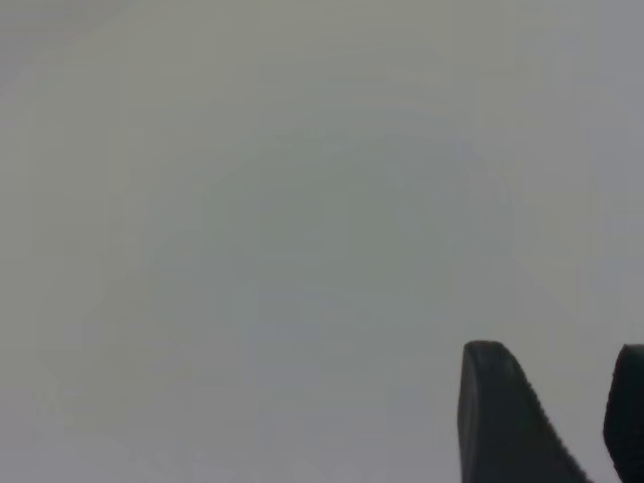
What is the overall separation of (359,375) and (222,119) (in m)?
0.188

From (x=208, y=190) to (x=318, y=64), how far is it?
0.362 ft

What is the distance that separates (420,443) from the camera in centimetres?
37.3

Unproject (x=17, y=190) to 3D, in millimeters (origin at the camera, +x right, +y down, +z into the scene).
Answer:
(-202, -38, 405)

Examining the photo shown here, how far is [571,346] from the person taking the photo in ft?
1.236

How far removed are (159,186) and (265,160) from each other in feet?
0.232

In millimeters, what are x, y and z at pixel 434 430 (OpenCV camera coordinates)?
(64, 110, 375)

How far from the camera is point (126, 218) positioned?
1.312 feet

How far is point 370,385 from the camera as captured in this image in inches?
14.97

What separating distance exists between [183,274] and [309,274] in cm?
8.0

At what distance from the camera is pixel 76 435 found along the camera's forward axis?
382mm

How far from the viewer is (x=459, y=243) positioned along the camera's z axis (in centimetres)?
38.7

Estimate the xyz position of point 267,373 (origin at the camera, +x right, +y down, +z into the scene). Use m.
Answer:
(-0.038, 0.078, 0.384)

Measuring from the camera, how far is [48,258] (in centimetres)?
39.9

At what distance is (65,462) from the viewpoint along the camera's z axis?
37.9 cm

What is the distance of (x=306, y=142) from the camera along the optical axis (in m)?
0.401

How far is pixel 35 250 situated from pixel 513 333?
0.306m

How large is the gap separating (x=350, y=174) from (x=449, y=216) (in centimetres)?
6.8
